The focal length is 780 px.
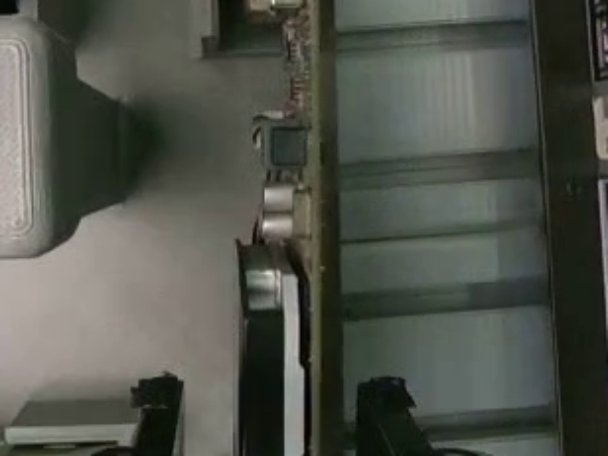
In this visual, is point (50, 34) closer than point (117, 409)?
Yes

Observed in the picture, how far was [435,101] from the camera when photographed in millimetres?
240

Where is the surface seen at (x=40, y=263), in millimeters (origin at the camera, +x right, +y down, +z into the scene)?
(-79, 11, 228)

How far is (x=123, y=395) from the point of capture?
235 millimetres

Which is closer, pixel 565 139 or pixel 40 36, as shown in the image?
pixel 40 36

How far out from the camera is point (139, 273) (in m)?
0.232

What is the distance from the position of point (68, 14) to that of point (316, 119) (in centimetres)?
9.7

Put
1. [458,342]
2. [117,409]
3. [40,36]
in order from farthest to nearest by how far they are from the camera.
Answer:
[458,342] → [117,409] → [40,36]

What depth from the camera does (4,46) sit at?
8.7 centimetres

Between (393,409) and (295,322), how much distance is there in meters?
0.030

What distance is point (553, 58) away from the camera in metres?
0.224

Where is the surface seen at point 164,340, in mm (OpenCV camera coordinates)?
(-42, 34, 235)

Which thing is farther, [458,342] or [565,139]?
[458,342]

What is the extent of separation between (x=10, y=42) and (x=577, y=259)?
18.4 cm

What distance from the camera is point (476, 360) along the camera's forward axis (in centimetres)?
24.9

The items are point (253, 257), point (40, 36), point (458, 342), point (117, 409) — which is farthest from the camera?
point (458, 342)

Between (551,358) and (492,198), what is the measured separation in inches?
2.08

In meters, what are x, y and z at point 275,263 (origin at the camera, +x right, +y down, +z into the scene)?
(-0.006, 0.007, 0.164)

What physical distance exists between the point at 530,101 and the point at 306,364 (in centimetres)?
12.6

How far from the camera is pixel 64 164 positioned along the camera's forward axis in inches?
3.83

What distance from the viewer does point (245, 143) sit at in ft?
0.761

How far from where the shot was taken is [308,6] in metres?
0.149
